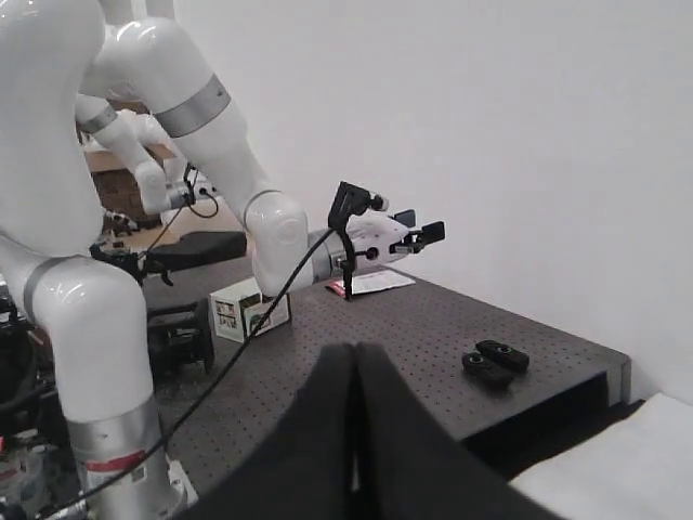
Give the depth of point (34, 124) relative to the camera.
approximately 50.5 centimetres
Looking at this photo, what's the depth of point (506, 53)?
approximately 101.6 centimetres
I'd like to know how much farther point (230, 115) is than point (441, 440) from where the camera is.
approximately 60.2 centimetres
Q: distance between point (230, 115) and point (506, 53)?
approximately 59.2 centimetres
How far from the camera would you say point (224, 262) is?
approximately 182.0 centimetres
